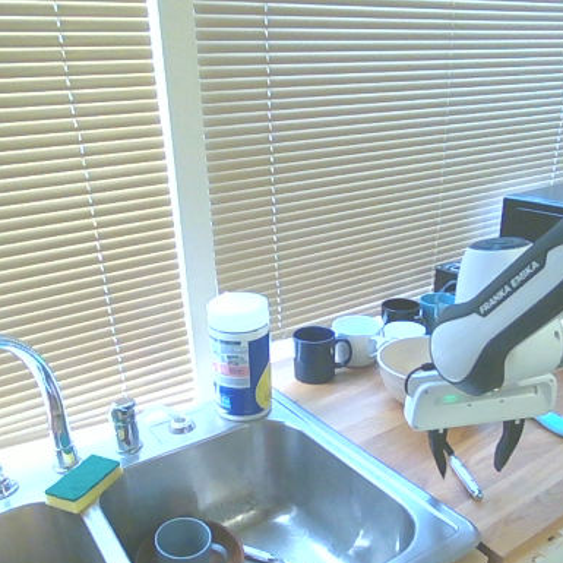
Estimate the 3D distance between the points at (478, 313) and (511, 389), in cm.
24.9
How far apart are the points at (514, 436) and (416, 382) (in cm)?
17.4
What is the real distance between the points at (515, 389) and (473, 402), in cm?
5.8
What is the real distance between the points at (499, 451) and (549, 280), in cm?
41.3
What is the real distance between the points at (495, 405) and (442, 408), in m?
0.071
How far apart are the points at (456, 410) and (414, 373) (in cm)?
7.7
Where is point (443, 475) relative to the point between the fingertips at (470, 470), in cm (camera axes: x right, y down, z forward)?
-4.3, 0.5, -1.3
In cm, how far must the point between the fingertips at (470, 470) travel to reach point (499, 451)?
5.0
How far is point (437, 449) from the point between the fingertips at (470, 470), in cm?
7.8
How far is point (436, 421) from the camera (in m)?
0.773
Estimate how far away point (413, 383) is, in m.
0.760
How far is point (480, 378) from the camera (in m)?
0.580
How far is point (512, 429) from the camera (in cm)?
79.7
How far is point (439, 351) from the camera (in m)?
0.613
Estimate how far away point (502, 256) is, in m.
0.650
